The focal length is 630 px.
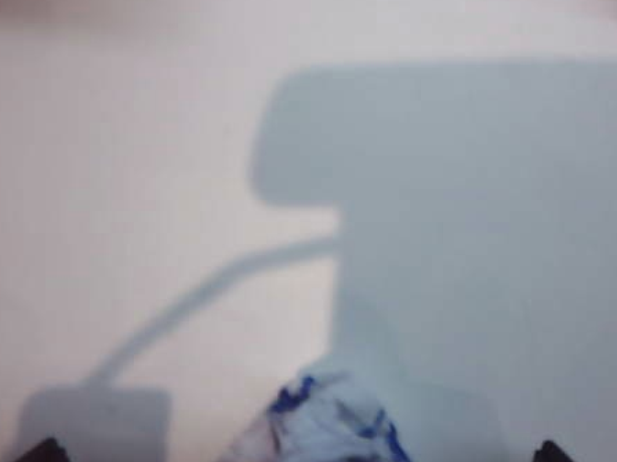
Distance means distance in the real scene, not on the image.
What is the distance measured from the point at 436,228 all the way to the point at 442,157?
1.4 centimetres

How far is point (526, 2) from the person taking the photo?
12.0 cm

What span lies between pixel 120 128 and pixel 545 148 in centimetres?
8.5

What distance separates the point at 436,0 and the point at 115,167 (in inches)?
2.88

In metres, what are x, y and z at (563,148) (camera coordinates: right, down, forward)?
(0.049, -0.016, 0.117)

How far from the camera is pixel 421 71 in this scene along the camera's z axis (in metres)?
0.122

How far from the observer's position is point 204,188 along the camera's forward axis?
129 mm

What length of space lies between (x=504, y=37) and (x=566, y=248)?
43mm

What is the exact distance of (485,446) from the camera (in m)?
0.118

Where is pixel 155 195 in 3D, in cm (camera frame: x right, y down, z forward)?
(-3.1, -0.7, 13.0)

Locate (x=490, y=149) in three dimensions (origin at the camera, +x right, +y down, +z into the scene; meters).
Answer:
(0.035, -0.016, 0.120)

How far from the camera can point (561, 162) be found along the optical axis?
117 mm

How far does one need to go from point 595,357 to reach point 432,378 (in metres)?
0.031

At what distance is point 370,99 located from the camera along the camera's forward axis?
0.124m

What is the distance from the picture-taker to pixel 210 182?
0.129 metres

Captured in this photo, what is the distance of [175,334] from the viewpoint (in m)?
0.129

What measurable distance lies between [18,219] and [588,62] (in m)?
0.118

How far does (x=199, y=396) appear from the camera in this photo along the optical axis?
12.7 cm
